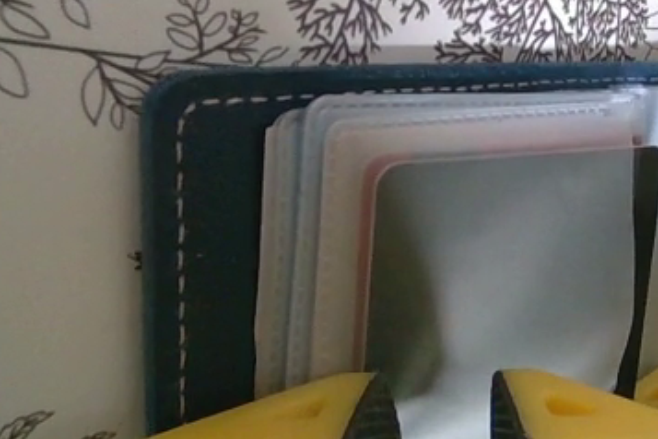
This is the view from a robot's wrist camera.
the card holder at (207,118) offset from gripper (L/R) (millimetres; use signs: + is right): -25
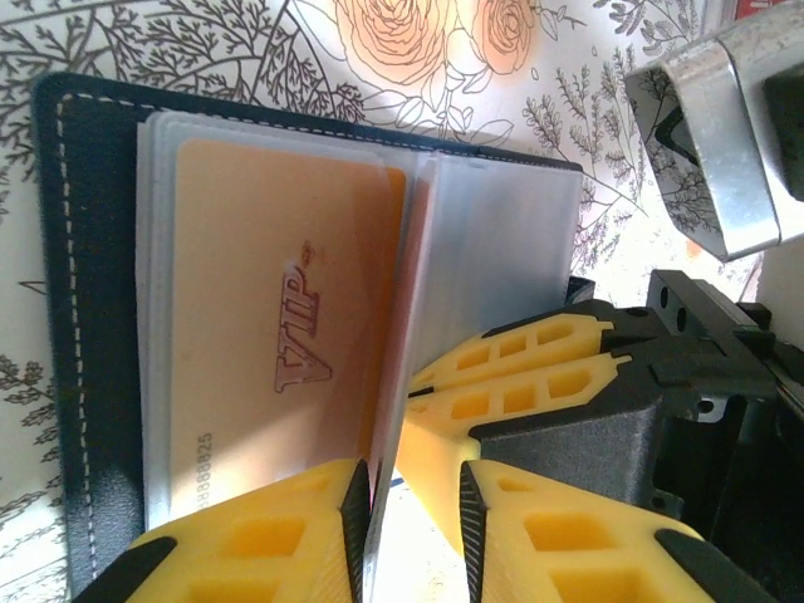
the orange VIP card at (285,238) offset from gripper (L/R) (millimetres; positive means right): -27
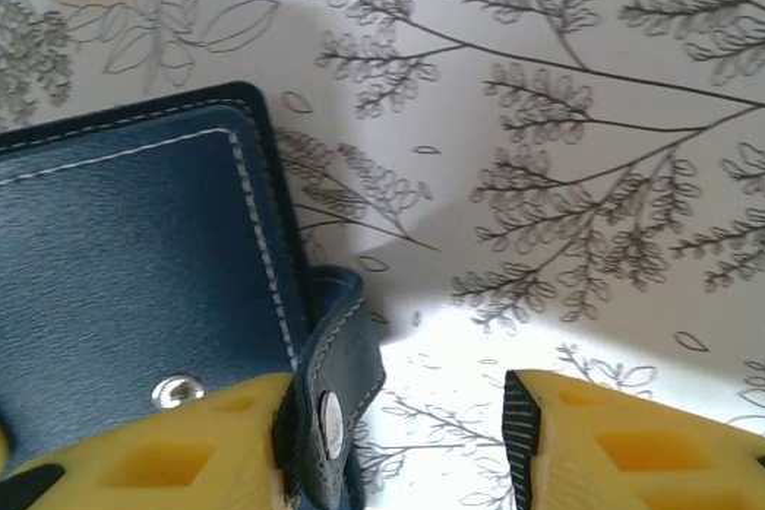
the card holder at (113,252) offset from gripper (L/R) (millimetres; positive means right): -50
